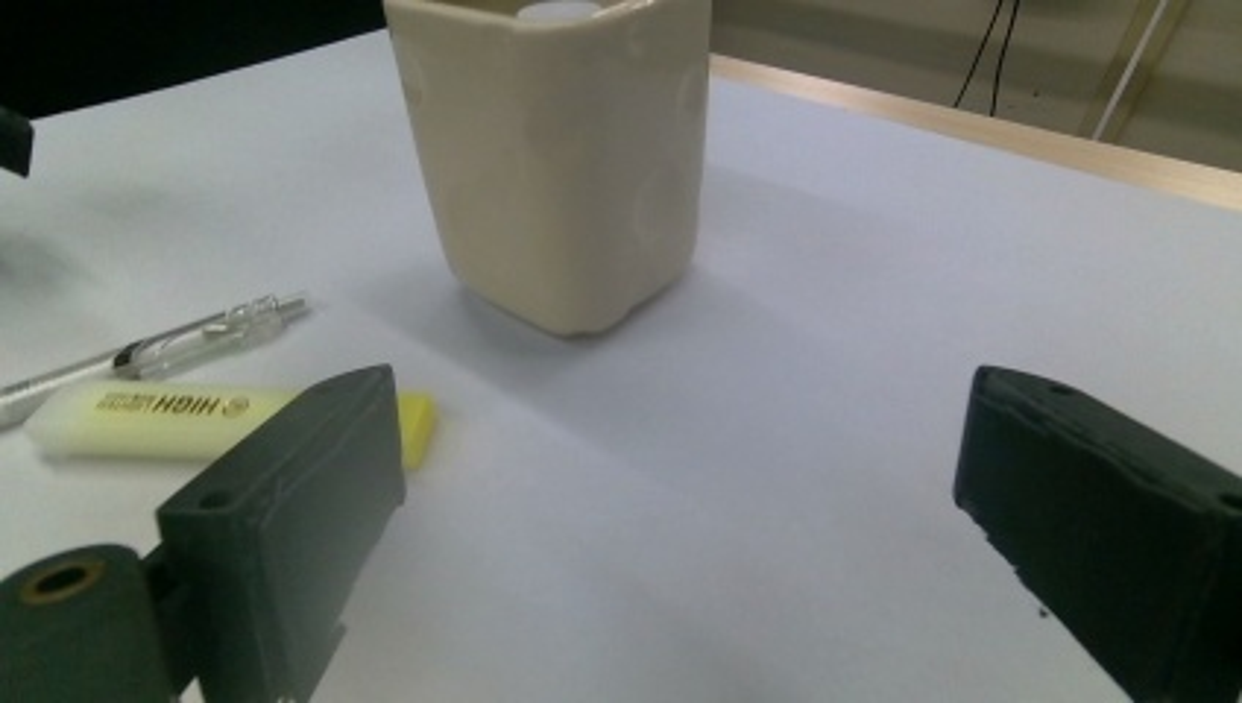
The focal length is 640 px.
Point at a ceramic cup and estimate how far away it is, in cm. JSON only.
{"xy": [558, 86], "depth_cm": 16.3}
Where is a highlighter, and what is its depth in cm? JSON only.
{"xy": [106, 417], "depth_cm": 18.6}
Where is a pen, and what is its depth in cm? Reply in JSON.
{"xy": [174, 350], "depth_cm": 22.1}
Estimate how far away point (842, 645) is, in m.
0.146
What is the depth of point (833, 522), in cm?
17.1
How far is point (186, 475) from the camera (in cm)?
18.9
